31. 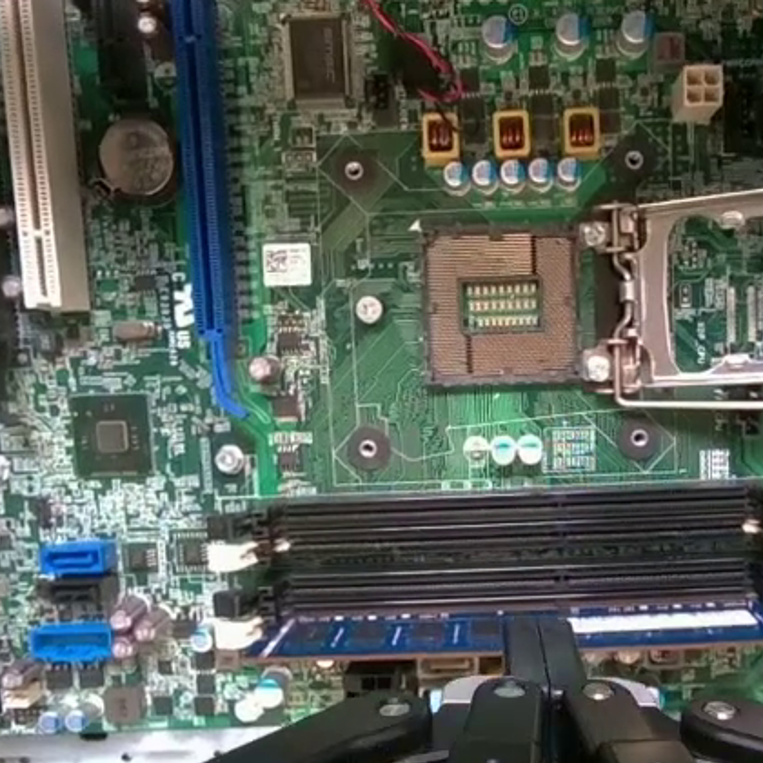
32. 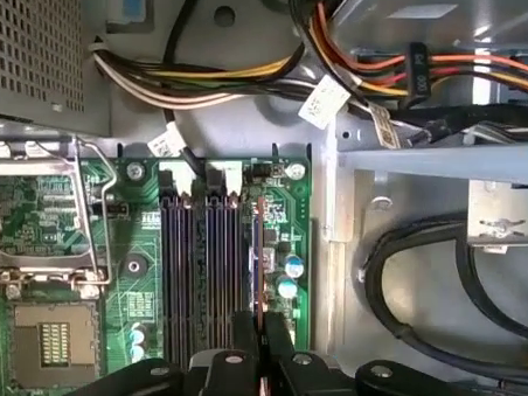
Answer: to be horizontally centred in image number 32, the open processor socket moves right.
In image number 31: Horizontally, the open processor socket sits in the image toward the right.
